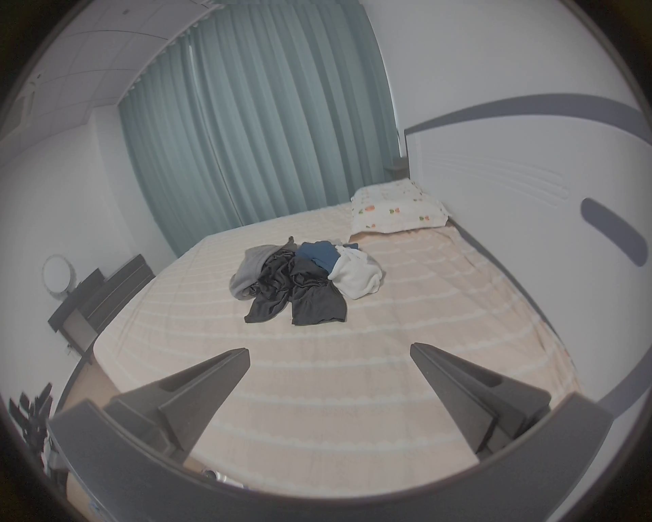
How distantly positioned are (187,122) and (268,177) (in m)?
1.173

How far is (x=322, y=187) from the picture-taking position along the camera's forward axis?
5.009 feet

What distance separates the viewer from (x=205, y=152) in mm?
1418

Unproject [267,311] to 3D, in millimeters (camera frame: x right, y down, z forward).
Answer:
(-169, 147, 489)

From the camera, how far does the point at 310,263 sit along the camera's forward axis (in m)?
0.537

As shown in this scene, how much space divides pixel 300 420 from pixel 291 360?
0.430 feet

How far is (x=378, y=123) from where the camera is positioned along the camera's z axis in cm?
121.0

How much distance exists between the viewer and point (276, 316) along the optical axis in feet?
1.571

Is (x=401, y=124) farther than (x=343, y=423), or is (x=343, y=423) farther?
(x=401, y=124)

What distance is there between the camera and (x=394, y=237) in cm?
68.5

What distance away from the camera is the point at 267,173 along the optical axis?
4.964 feet

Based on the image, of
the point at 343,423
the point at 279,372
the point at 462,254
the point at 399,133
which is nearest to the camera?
the point at 343,423

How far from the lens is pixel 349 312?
1.425 ft

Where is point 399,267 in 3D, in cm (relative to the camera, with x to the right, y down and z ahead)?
(23.2, 2.0, 52.5)

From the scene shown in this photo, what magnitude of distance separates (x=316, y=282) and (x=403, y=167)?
3.730 ft

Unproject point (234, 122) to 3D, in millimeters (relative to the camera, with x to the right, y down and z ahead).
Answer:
(-844, -1290, 1254)

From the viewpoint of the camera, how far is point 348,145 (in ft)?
4.367

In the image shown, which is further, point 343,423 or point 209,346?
point 209,346

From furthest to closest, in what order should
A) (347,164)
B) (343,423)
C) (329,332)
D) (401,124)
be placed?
(347,164) > (401,124) > (329,332) > (343,423)

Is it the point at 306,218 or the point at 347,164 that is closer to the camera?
the point at 306,218

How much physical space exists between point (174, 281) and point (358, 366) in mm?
1156

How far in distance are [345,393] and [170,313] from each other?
80.0 cm

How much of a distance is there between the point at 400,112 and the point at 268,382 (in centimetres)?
163.0
